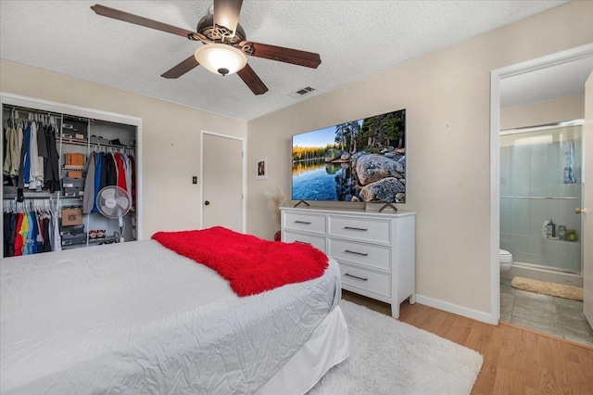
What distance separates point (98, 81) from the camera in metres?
2.88

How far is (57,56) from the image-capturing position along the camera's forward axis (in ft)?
7.74

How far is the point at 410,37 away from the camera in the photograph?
2.08 meters

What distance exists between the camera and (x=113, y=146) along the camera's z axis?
3385 mm

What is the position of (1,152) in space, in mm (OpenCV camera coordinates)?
(-2912, -443, 2455)

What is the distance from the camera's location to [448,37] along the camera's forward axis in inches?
82.2

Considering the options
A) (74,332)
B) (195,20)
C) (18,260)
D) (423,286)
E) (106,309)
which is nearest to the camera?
(74,332)

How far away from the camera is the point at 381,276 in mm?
2156

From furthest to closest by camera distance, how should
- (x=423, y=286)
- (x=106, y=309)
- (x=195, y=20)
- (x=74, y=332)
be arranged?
1. (x=423, y=286)
2. (x=195, y=20)
3. (x=106, y=309)
4. (x=74, y=332)

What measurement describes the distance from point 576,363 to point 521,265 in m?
2.03

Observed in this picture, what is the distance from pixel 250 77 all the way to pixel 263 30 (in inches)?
15.6

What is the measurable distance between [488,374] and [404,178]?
150cm

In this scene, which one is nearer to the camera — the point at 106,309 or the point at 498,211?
the point at 106,309

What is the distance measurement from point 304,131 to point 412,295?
2.38 meters

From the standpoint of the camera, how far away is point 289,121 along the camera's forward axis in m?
3.68

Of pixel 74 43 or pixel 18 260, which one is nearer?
pixel 18 260

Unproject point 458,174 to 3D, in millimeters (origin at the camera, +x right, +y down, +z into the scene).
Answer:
(1415, -199, 2178)

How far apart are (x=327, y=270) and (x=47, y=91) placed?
3.45 metres

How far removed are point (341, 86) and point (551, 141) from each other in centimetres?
282

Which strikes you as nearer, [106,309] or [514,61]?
[106,309]

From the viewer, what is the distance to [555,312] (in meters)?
2.18

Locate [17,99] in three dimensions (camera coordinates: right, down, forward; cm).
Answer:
(-280, -98, 249)

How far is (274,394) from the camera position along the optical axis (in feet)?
3.56
